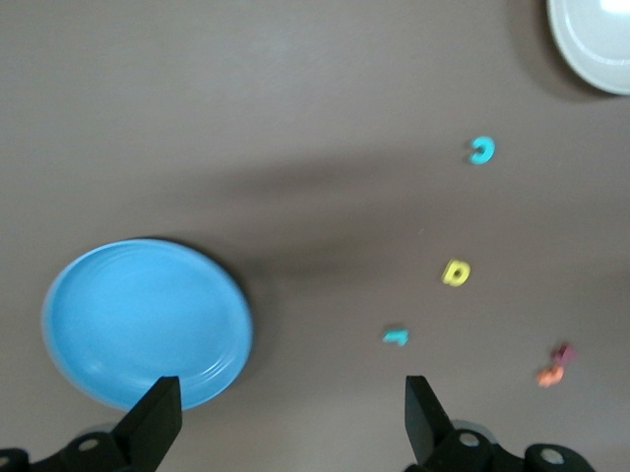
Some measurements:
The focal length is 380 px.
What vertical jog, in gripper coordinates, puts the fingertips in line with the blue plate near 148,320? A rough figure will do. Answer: down: 4 centimetres
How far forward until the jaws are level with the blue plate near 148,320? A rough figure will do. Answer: approximately 23 centimetres
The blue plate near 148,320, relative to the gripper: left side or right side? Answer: left
